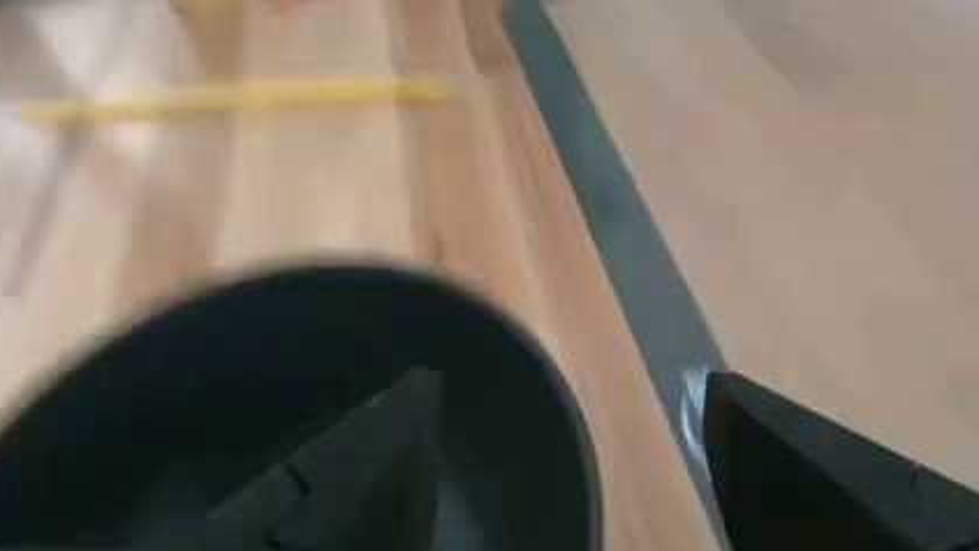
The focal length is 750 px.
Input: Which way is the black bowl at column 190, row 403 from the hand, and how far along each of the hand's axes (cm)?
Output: Left: 10.3 cm, down: 5.8 cm, forward: 9.7 cm.
